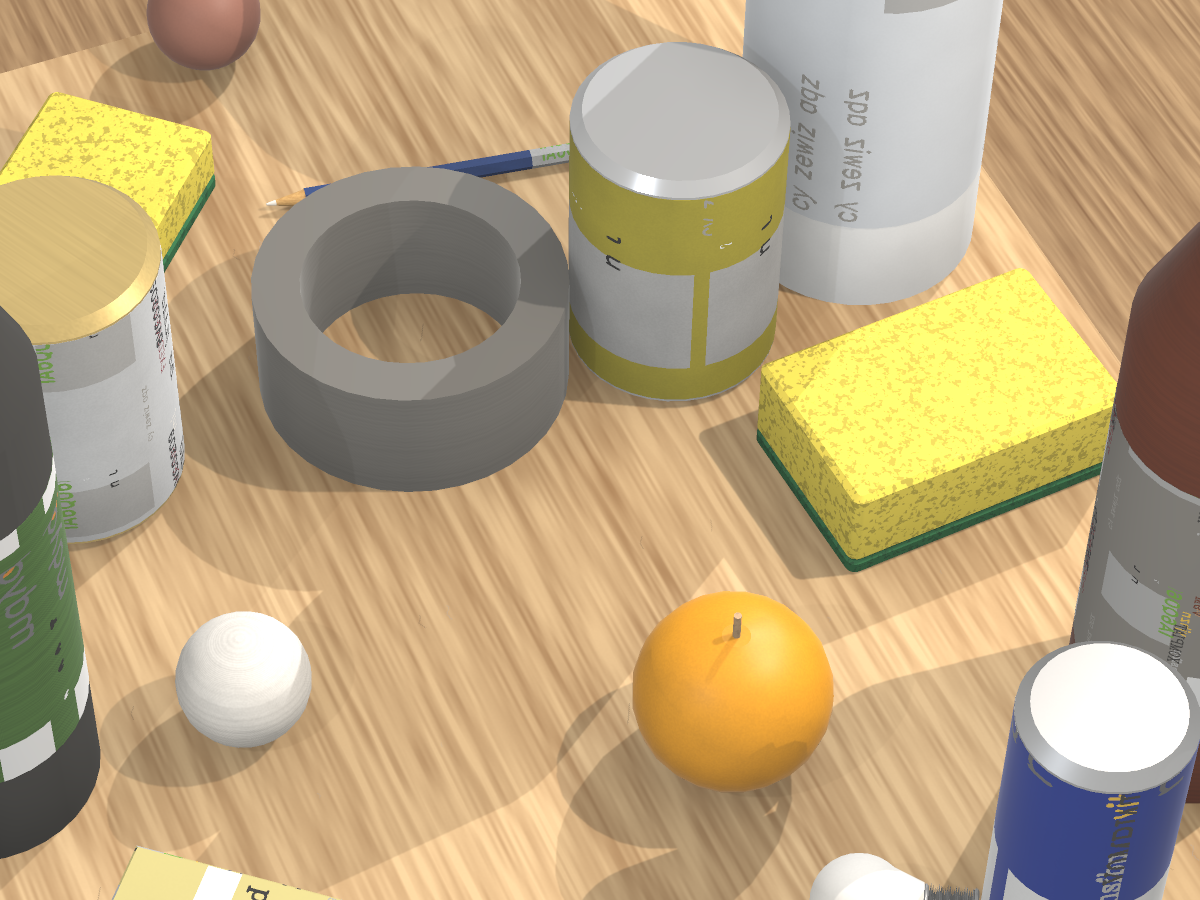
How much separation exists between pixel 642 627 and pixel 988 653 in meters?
0.115

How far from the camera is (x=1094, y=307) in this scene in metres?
2.559

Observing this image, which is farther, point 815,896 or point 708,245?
point 708,245

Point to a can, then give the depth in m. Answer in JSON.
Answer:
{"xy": [676, 219], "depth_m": 1.194}

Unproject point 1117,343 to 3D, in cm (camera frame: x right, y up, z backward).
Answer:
(36.3, 7.5, -253.8)

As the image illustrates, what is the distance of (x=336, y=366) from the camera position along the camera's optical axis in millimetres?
1214

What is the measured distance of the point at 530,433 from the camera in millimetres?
1248

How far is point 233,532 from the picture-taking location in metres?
1.229

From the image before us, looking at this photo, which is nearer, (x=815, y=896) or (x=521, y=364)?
(x=815, y=896)

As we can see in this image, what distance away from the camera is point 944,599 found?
1.215 metres

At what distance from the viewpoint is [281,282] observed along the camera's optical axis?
4.064 feet

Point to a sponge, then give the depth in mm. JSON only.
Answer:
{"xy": [936, 418], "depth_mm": 1214}

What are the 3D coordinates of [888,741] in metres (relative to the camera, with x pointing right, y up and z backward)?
(0.094, -0.095, -1.177)

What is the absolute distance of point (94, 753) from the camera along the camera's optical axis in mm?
1155

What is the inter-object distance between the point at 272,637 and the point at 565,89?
30.9 centimetres

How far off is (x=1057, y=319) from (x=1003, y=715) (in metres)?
0.147

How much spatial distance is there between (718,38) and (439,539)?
0.267 metres

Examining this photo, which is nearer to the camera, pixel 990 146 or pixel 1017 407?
pixel 1017 407

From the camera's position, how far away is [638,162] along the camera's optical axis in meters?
1.191
